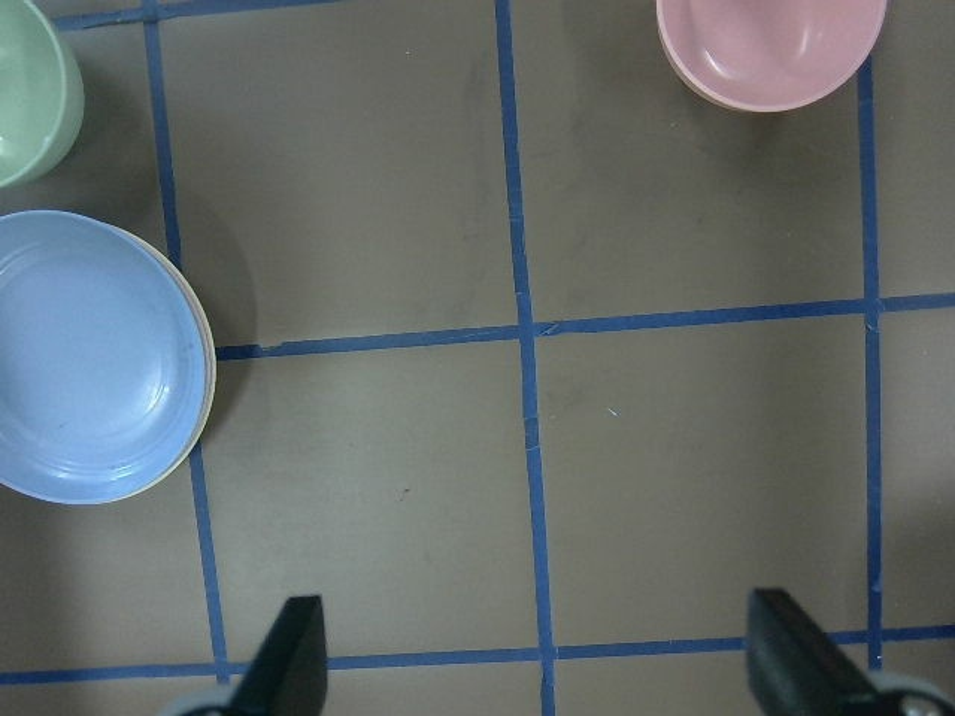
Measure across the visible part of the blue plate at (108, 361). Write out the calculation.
Real span ≈ 19.2 cm
Edge pixels: (107, 225), (107, 500)
Span in the image = 500 − 225 = 275 px
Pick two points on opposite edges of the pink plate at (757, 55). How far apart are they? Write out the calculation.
Real span ≈ 11.8 cm
Edge pixels: (667, 55), (866, 55)
Span in the image = 866 − 667 = 199 px
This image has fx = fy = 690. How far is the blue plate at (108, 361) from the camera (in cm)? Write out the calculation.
Depth = focal length × real span / span in the image = 690 × 19.2 / 275 = 48.2 cm
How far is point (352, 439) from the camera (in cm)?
50.6
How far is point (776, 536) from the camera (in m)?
0.496
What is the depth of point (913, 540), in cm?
49.3
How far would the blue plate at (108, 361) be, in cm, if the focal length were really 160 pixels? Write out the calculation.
Depth = focal length × real span / span in the image = 160 × 19.2 / 275 = 11.2 cm
